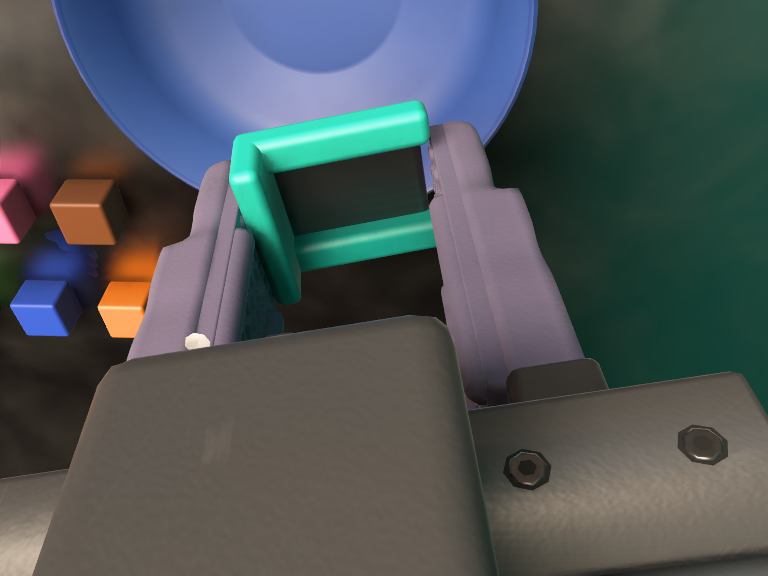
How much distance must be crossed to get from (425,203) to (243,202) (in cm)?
4.4

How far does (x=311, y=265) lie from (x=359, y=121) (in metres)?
0.038

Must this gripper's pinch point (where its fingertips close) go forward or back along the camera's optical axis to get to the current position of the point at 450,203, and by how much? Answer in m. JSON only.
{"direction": "back", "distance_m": 0.034}

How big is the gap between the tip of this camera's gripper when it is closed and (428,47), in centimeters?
13.0

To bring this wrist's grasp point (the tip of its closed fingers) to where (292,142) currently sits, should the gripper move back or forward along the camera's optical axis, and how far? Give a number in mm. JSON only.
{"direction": "back", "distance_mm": 25}

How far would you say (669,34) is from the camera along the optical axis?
0.265 meters

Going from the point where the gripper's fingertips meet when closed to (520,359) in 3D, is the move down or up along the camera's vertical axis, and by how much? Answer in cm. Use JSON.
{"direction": "down", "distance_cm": 3.2}

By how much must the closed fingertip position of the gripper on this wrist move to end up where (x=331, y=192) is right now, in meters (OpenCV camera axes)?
(-0.003, 0.001, -0.010)

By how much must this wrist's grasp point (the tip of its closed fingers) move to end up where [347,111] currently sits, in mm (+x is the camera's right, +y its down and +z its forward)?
(-7, -53, 126)

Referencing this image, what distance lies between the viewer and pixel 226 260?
4.75 inches

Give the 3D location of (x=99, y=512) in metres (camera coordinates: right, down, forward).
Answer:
(-0.020, 0.016, 0.047)

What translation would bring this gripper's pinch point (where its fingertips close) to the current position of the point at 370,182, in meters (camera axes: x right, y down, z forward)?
(0.005, -0.001, -0.011)

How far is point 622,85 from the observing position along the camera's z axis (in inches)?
11.08

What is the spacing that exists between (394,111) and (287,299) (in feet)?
0.154

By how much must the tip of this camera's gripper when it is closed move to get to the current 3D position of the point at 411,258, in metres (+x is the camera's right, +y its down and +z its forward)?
(0.023, 0.007, 0.200)

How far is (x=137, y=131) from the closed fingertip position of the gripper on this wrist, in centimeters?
13.6

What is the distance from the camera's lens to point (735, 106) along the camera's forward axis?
0.936 feet

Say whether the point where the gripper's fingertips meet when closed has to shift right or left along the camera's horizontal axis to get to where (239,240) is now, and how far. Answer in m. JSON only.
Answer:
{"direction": "left", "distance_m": 0.019}

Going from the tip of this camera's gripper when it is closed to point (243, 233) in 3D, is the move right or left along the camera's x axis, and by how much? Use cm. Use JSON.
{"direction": "left", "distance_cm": 1.9}

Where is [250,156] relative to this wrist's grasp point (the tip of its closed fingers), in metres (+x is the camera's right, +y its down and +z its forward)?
(-0.018, -0.003, -0.028)
